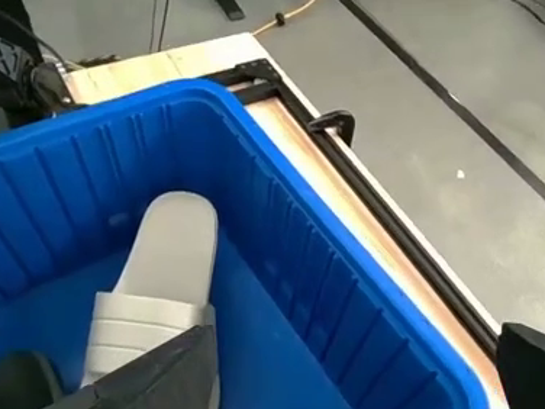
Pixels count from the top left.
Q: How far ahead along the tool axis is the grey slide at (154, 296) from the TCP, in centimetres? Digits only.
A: 32.6
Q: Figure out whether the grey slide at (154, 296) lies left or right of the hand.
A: left
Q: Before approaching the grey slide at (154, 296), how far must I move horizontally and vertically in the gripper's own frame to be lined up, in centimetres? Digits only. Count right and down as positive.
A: -17.2, 14.0
